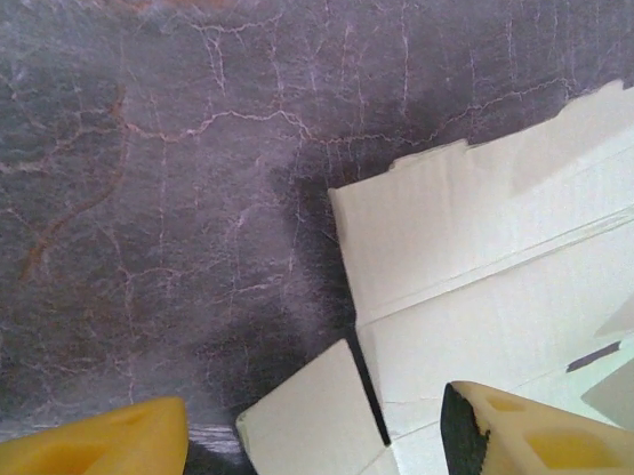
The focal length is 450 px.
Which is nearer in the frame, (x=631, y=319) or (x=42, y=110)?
(x=42, y=110)

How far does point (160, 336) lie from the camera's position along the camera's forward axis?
0.365 ft

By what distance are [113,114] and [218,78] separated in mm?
25

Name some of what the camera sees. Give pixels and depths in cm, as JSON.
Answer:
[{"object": "paper box", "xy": [486, 262], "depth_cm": 12.7}]

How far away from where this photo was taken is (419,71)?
0.135 m

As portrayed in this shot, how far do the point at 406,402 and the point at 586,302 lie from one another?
0.064m

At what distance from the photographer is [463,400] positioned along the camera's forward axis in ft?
0.267

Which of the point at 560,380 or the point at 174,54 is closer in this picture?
the point at 174,54

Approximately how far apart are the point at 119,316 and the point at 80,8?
0.067 m

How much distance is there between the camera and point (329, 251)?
0.433 ft

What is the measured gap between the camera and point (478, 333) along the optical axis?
0.135 metres

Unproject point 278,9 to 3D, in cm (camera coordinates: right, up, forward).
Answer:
(-1.0, 5.6, 10.9)

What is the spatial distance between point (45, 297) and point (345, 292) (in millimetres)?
80

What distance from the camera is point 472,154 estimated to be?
0.112 meters

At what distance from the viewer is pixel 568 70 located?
169 millimetres

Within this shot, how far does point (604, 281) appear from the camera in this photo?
14.0 cm

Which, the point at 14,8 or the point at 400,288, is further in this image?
the point at 400,288

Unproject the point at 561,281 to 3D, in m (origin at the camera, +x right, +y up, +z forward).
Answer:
(0.074, -0.013, 0.136)
